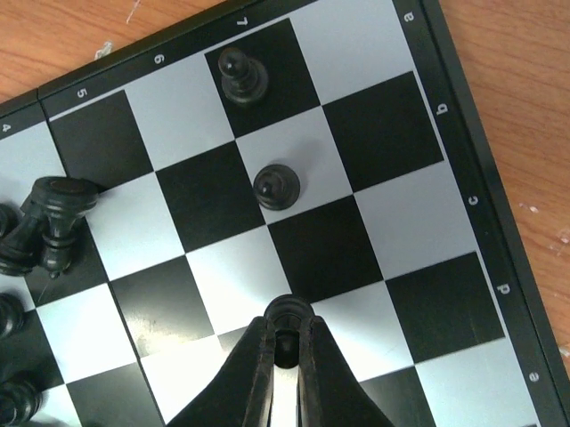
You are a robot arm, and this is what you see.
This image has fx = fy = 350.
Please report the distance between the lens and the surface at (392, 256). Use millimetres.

118mm

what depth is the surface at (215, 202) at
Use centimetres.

12.3cm

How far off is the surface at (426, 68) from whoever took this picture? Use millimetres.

113mm

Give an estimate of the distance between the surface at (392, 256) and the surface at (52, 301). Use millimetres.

128mm

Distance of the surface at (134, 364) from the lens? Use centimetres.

13.0cm

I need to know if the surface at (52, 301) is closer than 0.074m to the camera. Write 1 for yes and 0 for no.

0

